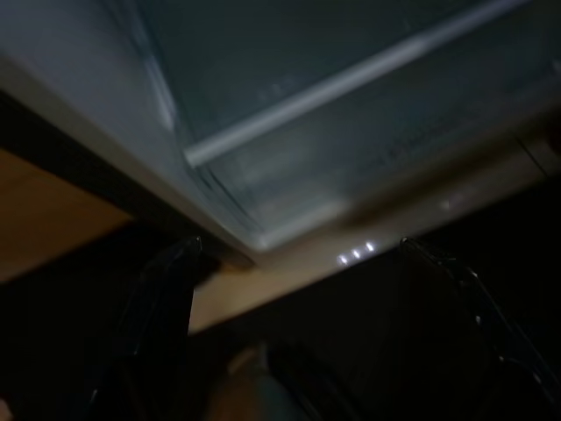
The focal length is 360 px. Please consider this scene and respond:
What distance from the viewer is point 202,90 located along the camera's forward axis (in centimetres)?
29.6

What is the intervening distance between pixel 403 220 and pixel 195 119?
32.2 cm

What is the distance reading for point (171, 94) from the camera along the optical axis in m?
0.28

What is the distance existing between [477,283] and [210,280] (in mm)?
453

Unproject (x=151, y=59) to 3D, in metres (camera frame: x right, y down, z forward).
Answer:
(-0.108, -0.119, 0.285)

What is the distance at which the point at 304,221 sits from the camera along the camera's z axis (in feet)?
1.40

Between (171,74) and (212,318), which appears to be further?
(212,318)

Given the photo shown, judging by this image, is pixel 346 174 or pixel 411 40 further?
pixel 346 174

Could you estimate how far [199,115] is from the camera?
28.4cm

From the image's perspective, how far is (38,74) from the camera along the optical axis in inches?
4.71

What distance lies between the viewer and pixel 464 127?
408 mm

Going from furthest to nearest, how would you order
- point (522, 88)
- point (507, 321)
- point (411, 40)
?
point (522, 88) > point (411, 40) > point (507, 321)

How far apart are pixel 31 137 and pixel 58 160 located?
18 millimetres

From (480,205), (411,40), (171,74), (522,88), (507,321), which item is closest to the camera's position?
(507,321)

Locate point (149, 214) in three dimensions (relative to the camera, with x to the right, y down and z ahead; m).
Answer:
(-0.087, 0.005, 0.226)

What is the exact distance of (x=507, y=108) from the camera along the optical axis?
410 mm

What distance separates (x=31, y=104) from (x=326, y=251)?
0.40 m

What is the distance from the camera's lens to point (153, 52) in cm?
29.1

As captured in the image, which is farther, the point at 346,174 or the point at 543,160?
the point at 543,160

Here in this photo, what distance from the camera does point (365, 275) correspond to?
0.47 meters

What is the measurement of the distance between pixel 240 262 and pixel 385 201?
205 mm

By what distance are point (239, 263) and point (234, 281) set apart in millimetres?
74

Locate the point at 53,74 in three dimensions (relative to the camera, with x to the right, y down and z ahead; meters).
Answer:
(-0.085, -0.048, 0.130)
